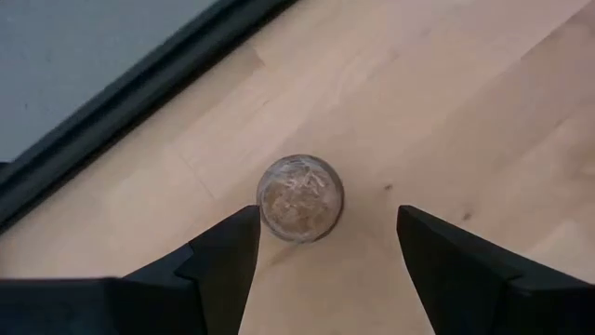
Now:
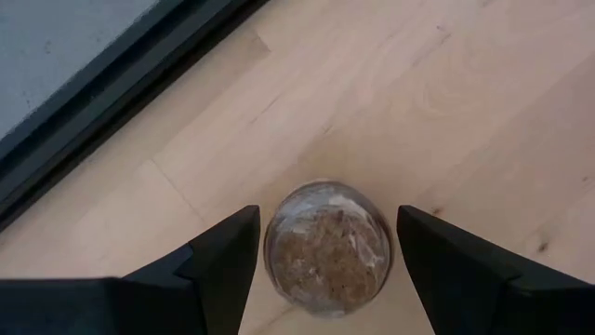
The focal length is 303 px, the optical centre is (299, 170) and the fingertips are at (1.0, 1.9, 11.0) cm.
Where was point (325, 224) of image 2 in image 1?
[298, 175]
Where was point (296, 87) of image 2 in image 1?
[283, 92]
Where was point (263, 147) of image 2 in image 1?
[257, 136]
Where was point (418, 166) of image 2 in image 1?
[374, 152]
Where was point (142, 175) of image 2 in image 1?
[163, 156]
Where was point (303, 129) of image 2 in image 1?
[288, 123]
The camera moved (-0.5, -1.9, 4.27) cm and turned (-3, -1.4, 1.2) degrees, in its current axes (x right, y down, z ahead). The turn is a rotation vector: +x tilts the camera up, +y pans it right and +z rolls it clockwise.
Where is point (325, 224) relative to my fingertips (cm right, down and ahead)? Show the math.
Same point in image 1: (298, 175)
Lens distortion: small
With the camera's turn undone = (298, 175) rotated by (3, 1.4, -1.2) degrees = (305, 159)
Disparity in y = 159 - 224 = -65 px
Pixels from centre = 159 - 170 = -11 px
Depth = (focal length * move down - pixels from centre * move ahead) / disparity = (303 * (-1.9) - (-11) * 4.27) / (-65) = (-575.7 - (-46.97)) / (-65) = -528.73 / (-65) = 8.1 cm
Right of the camera = (x - centre x) * depth / focal length = (325 - 299) * 8.1 / 303 = 0.7 cm
Down from the camera = (y - centre y) * depth / focal length = (224 - 170) * 8.1 / 303 = 1.4 cm
From the fingertips = (right, down, depth) - fingertips = (0.7, 1.4, 8.1) - (1.0, 1.9, 11.0) = (-0.3, -0.5, -2.9) cm
Between the fingers? maybe
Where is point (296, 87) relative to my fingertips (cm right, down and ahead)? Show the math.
Same point in image 1: (283, 92)
Lens distortion: small
With the camera's turn undone = (283, 92) rotated by (3, 1.4, -1.2) degrees = (288, 75)
Disparity in y = 75 - 87 = -12 px
Pixels from centre = 75 - 170 = -95 px
Depth = (focal length * move down - pixels from centre * move ahead) / disparity = (303 * (-1.9) - (-95) * 4.27) / (-12) = (-575.7 - (-405.65)) / (-12) = -170.05 / (-12) = 14.2 cm
Right of the camera = (x - centre x) * depth / focal length = (296 - 299) * 14.2 / 303 = -0.1 cm
Down from the camera = (y - centre y) * depth / focal length = (87 - 170) * 14.2 / 303 = -3.9 cm
From the fingertips = (right, down, depth) - fingertips = (-0.1, -3.9, 14.2) - (1.0, 1.9, 11.0) = (-1.1, -5.8, 3.2) cm
Between the fingers? no
